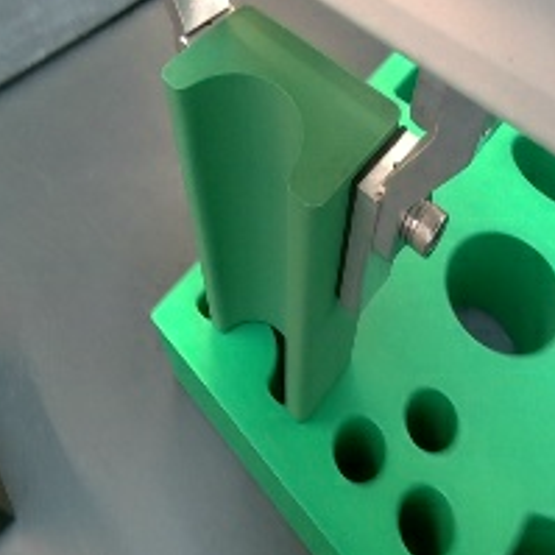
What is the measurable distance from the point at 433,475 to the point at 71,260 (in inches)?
9.59

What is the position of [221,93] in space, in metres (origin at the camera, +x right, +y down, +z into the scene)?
(-0.016, -0.040, 0.128)

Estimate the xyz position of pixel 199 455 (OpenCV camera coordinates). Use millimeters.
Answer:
(-42, 71, 227)

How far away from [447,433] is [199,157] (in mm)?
138

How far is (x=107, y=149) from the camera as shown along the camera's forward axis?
0.337 meters

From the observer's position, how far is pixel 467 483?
168 mm

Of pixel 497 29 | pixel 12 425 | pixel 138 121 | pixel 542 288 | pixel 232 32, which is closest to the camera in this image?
pixel 497 29

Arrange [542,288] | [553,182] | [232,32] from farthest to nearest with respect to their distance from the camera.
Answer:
1. [553,182]
2. [542,288]
3. [232,32]

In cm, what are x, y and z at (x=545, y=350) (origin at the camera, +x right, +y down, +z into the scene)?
(11.8, 2.4, 19.4)

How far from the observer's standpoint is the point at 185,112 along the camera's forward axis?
0.128 metres

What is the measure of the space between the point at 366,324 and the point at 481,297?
0.295ft

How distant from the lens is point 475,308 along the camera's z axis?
0.256 metres

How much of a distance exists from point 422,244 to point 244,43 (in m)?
0.068

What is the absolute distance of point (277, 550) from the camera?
0.672ft

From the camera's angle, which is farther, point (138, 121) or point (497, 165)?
point (138, 121)

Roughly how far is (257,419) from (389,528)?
60mm

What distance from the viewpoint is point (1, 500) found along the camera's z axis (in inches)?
8.31

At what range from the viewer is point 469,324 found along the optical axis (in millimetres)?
252

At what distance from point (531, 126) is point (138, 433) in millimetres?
218

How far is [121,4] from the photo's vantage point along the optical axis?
0.413 metres

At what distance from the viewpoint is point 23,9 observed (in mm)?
378

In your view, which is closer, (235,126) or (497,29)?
(497,29)
